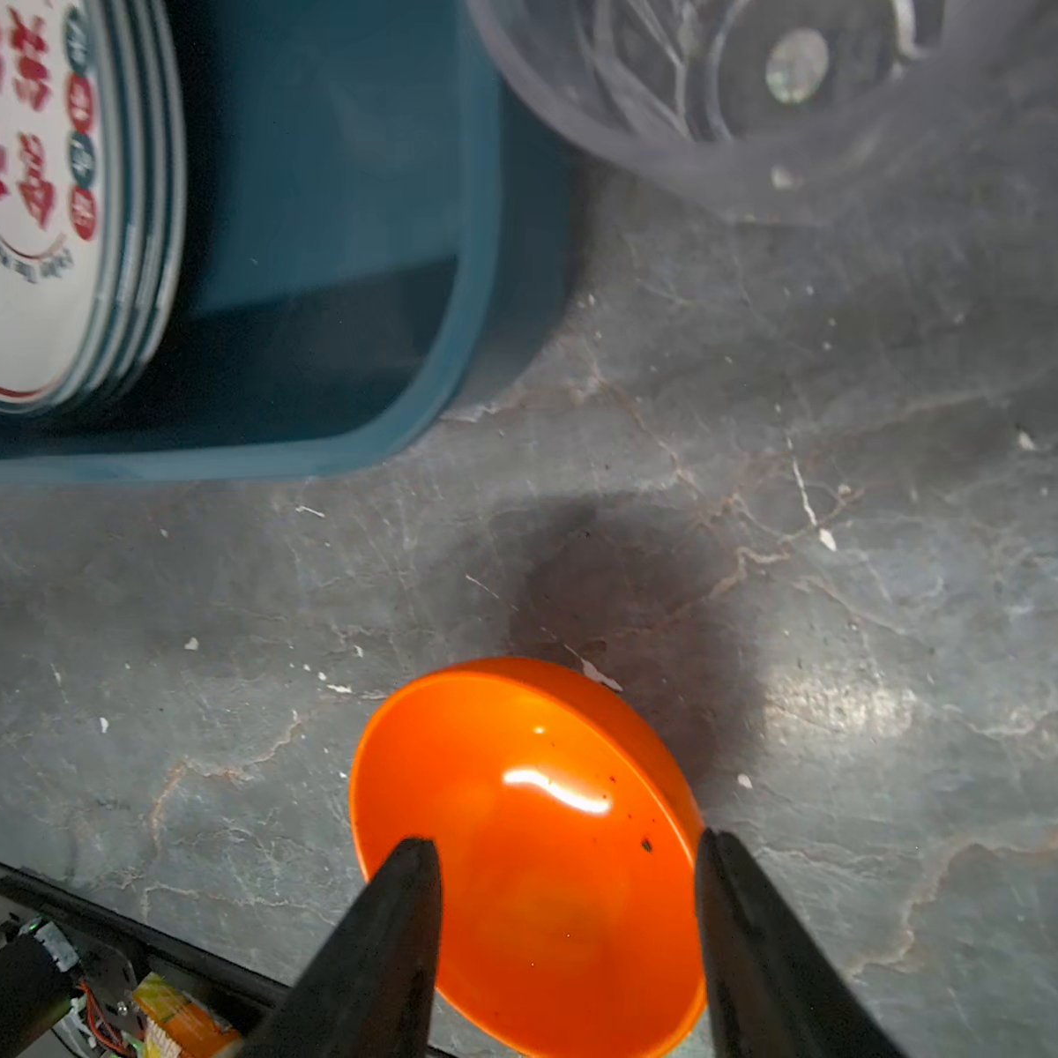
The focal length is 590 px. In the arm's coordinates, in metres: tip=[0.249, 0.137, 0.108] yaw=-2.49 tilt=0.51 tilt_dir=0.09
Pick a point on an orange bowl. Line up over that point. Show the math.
Orange bowl: pixel (510, 762)
Going straight down, the gripper lands at: (697, 634)
Offset right in the picture ≈ -0.052 m
Offset up in the picture ≈ -0.038 m
Picture right, in the arm's axes = (cos(yaw), sin(yaw)) = (cos(-2.49), sin(-2.49)) = (-0.795, -0.606)
Picture up, in the arm's axes = (-sin(yaw), cos(yaw)) = (0.606, -0.795)
Move = offset right · picture right + offset up · picture up = -0.052 · (-0.795, -0.606) + (-0.038) · (0.606, -0.795) = (0.018, 0.062) m
Goal = tip + move = (0.249, 0.137) + (0.018, 0.062) = (0.267, 0.199) m
Distance to move = √(0.018² + 0.062²) = 0.065 m
Lined up before moving (within 0.02 m)? 0.065 ≥ 0.02, so no
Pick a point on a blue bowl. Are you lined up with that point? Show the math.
Blue bowl: pixel (381, 185)
Going straight down, the gripper lands at: (697, 634)
Offset right in the picture ≈ -0.105 m
Offset up in the picture ≈ 0.130 m
Picture right, in the arm's axes = (cos(yaw), sin(yaw)) = (cos(-2.49), sin(-2.49)) = (-0.795, -0.606)
Picture up, in the arm's axes = (-sin(yaw), cos(yaw)) = (0.606, -0.795)
Move = offset right · picture right + offset up · picture up = -0.105 · (-0.795, -0.606) + 0.130 · (0.606, -0.795) = (0.162, -0.040) m
Goal = tip + move = (0.249, 0.137) + (0.162, -0.040) = (0.411, 0.097) m
Distance to move = √(0.162² + (-0.040)²) = 0.167 m
Lined up (within 0.02 m)? 0.167 ≥ 0.02, so no
